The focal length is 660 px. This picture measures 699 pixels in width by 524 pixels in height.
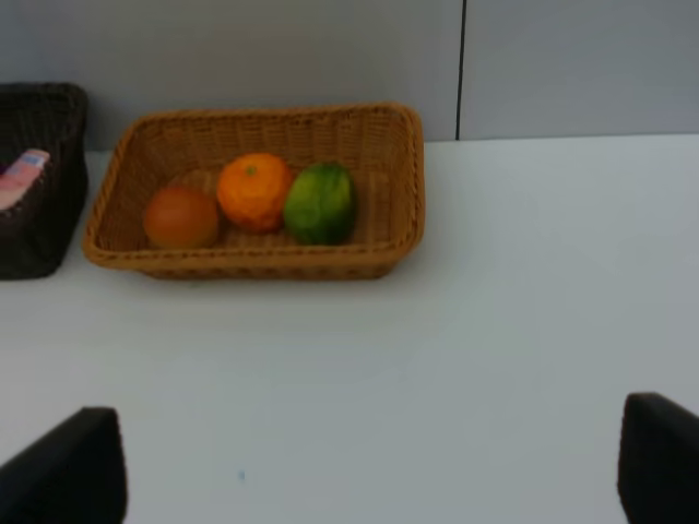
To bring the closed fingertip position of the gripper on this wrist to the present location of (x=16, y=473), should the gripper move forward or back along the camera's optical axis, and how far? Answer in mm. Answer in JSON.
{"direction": "back", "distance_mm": 27}

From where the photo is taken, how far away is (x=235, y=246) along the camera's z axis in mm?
613

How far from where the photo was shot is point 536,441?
485 millimetres

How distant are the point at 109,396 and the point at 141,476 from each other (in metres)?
0.080

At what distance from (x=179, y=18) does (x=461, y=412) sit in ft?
1.378

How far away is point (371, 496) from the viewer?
1.547 ft

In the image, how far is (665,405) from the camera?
0.109m

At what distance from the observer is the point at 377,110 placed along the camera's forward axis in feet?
2.100

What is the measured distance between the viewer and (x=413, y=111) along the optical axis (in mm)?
631

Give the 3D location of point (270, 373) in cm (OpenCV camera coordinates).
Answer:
(-6.4, 8.8, 54.4)

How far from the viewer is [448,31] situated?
59.3 centimetres

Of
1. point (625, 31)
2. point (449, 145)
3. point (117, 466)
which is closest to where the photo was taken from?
point (117, 466)

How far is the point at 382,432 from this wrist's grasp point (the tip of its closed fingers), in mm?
394

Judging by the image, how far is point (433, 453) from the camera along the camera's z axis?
0.487m

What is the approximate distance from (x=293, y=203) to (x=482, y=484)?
0.273 metres

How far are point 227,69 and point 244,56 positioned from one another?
24 millimetres

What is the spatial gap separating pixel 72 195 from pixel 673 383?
0.546 m

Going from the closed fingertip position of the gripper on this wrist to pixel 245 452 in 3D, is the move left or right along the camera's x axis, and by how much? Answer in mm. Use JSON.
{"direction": "left", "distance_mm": 83}

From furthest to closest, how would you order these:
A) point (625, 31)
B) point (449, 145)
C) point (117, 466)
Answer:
1. point (449, 145)
2. point (625, 31)
3. point (117, 466)

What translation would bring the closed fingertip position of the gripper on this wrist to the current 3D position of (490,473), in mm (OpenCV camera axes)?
(97, 117, 353)

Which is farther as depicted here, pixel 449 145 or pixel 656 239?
pixel 449 145

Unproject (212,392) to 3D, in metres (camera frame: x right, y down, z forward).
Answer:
(-0.111, 0.103, 0.539)

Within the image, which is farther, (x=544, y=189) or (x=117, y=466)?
(x=544, y=189)

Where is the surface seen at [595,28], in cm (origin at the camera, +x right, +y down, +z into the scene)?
(21.8, -20.9, 58.5)

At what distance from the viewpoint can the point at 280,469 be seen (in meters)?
0.491

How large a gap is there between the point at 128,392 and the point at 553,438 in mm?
338

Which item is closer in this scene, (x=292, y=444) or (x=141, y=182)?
(x=292, y=444)
